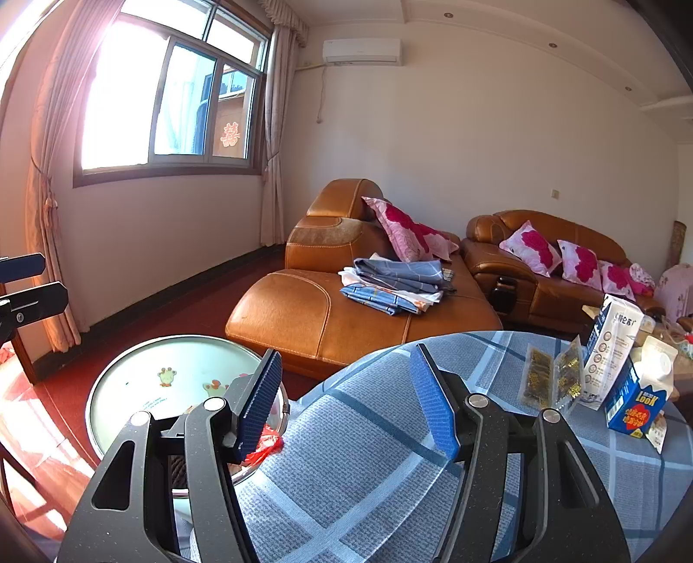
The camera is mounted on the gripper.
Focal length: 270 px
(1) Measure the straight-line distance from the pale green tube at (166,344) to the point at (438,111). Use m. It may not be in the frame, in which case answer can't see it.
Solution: can't see it
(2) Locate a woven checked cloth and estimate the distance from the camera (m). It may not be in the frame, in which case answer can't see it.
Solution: (373,454), 0.17 m
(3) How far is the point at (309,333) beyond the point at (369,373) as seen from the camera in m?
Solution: Relative to the camera, the point at (309,333) is deeper than the point at (369,373) by 0.58 m.
